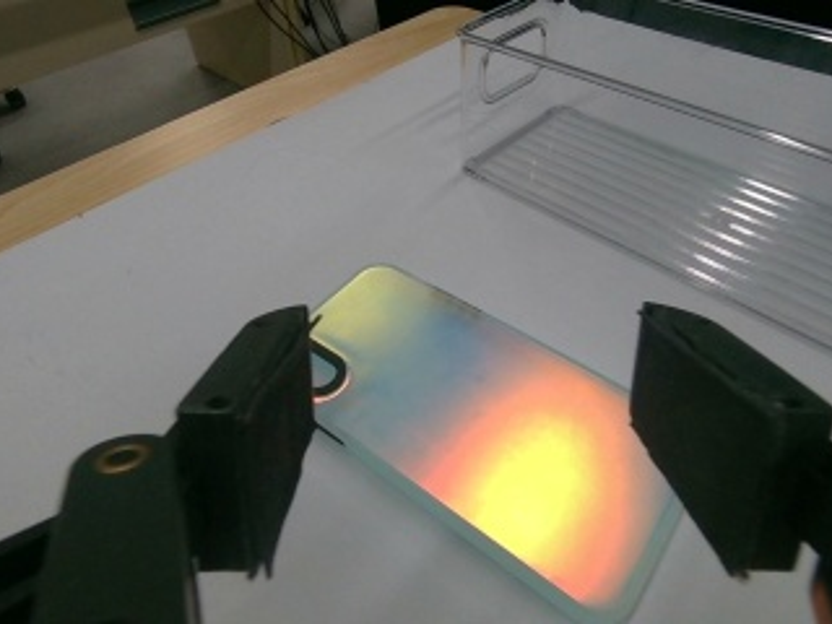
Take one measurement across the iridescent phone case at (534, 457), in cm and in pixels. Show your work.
Physical span ≈ 14.9 cm
Edge pixels: (325, 304), (661, 550)
Span in the image = √((661 − 325)² + (550 − 304)²) = 416 px
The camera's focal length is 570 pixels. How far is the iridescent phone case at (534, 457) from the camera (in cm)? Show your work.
Depth = focal length × physical span ÷ span in the image = 570 × 14.9 ÷ 416 = 20.4 cm
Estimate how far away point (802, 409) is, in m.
0.068
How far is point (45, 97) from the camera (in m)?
1.799
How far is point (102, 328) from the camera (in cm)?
24.0
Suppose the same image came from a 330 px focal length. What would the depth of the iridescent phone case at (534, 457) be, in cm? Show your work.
Depth = focal length × physical span ÷ span in the image = 330 × 14.9 ÷ 416 = 11.8 cm
